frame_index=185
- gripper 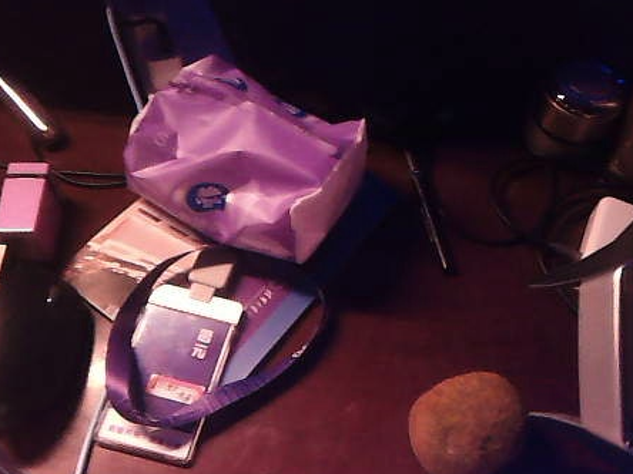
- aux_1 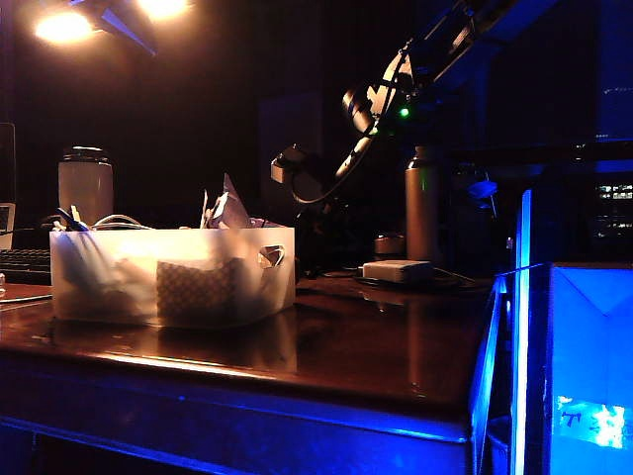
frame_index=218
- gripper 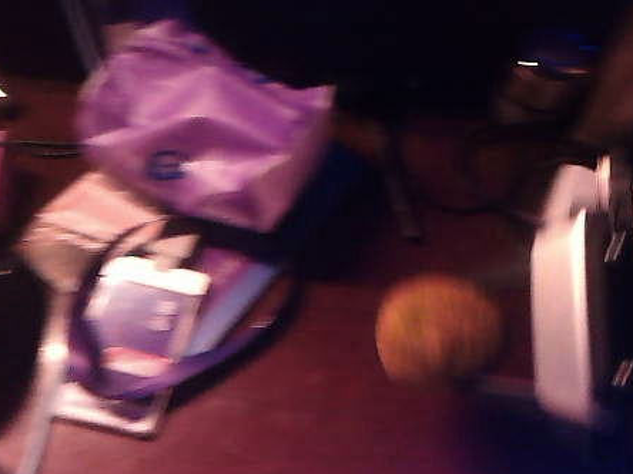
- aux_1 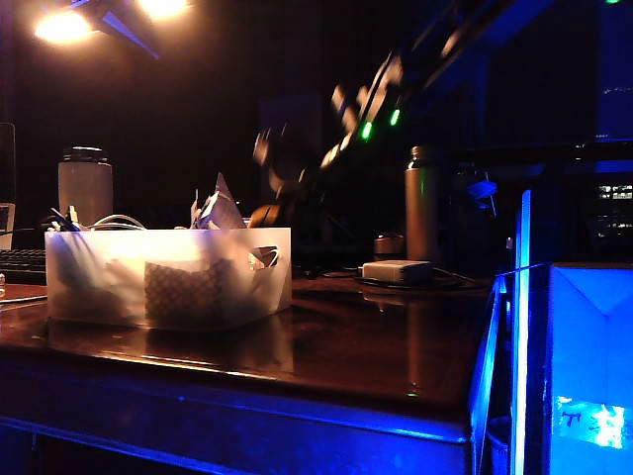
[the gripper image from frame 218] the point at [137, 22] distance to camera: 48.7 cm
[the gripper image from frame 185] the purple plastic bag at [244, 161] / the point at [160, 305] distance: 11.2 cm
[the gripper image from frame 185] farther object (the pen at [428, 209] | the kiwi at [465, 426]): the pen
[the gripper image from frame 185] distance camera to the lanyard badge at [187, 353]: 42.1 cm
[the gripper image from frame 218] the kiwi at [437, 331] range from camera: 32.1 cm
